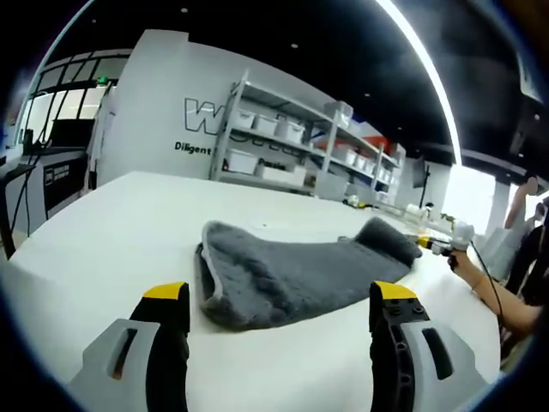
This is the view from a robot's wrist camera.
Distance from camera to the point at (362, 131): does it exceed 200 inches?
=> no
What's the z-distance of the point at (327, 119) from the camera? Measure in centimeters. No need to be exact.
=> Roughly 249 centimeters from the viewpoint.
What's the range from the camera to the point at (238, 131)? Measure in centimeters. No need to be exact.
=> Roughly 239 centimeters.
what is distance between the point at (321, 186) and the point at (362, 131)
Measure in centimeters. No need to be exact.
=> 256 centimeters or so.
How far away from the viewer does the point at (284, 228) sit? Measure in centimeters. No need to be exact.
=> 45 centimeters.
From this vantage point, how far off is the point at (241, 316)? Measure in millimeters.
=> 138 millimeters or so.
